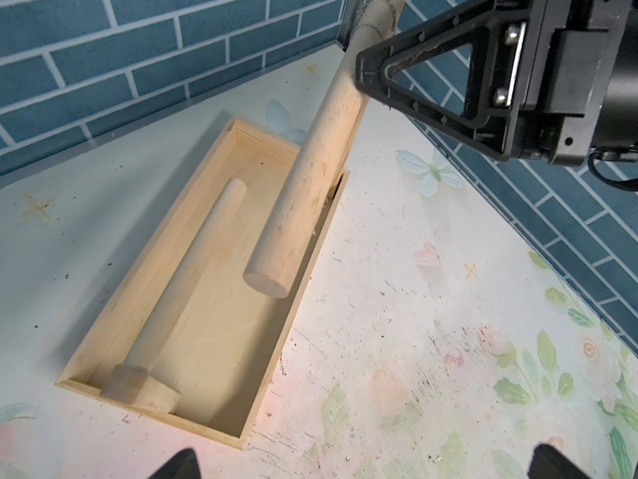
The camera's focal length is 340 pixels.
camera-to-pixel (x=634, y=122) distance: 125 millimeters
nearer item, pixel (x=484, y=240) vs pixel (x=215, y=319): pixel (x=215, y=319)
pixel (x=252, y=182) range from camera: 426 millimeters
pixel (x=493, y=215) to pixel (x=252, y=182) straight line: 356 millimeters
camera distance pixel (x=493, y=215) minus pixel (x=392, y=413): 146 millimeters
camera-to-pixel (x=31, y=354) distance: 319 millimeters
